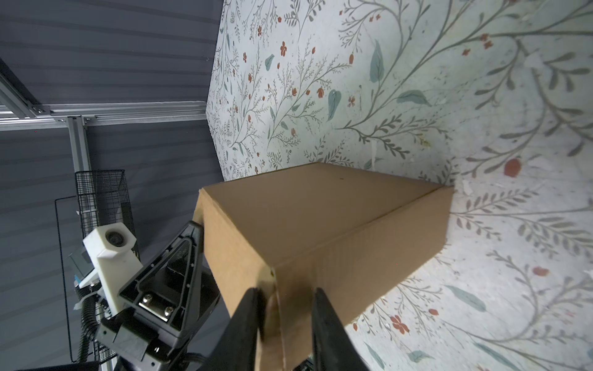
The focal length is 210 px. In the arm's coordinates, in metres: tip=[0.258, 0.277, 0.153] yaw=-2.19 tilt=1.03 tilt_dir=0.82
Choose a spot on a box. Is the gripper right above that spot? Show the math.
Box: at (340, 229)
Spot straight below the gripper: (353, 265)
Offset right in the picture ≈ -0.002 m
Offset up in the picture ≈ 0.023 m
Picture right, in the arm's axes = (cos(yaw), sin(yaw)) = (cos(-2.19), sin(-2.19)) = (-0.580, -0.814)
Picture up, in the arm's axes = (-sin(yaw), cos(yaw)) = (0.814, -0.580)
Move = offset right × picture right + offset up × picture up = -0.002 × (-0.580, -0.814) + 0.023 × (0.814, -0.580) = (0.020, -0.012) m
Target = tip + move = (0.258, 0.277) + (0.020, -0.012) = (0.278, 0.265) m
Length of the move = √(0.020² + (-0.012)²) = 0.023 m
Lined up (within 0.02 m)? 0.023 ≥ 0.02, so no
